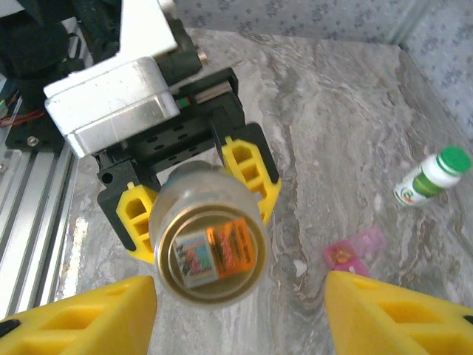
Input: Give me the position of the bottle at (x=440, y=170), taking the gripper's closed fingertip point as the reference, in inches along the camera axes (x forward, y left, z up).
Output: 11.7, -10.9, 1.8
